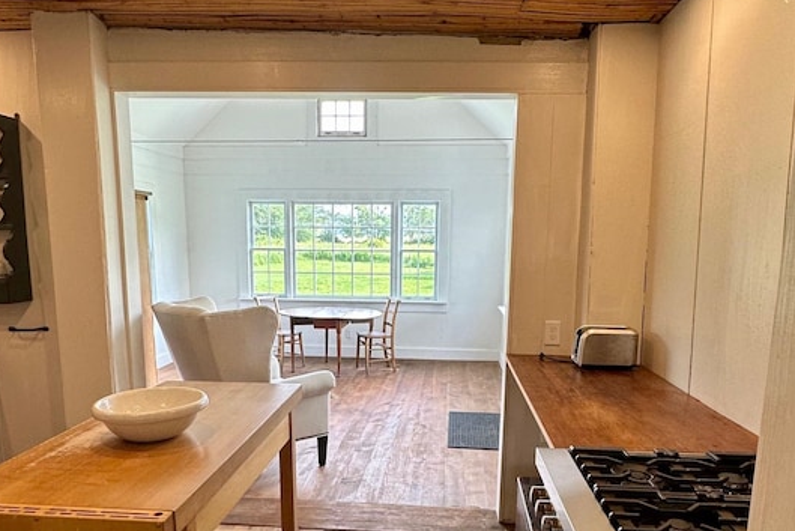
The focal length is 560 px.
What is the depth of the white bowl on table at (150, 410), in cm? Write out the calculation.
Edges: (93, 416), (208, 399)
True size: about 34.8 cm
Size in pixels = sqrt((208 - 93)^2 + (416 - 399)^2) = 116 px
Distance = focal length * true size / size in pixels = 560 * 34.8 / 116 = 168.0 cm
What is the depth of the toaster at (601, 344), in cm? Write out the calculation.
Edges: (573, 346), (639, 348)
True size: about 28.6 cm
Size in pixels = sqrt((639 - 573)^2 + (348 - 346)^2) = 66 px
Distance = focal length * true size / size in pixels = 560 * 28.6 / 66 = 242.7 cm
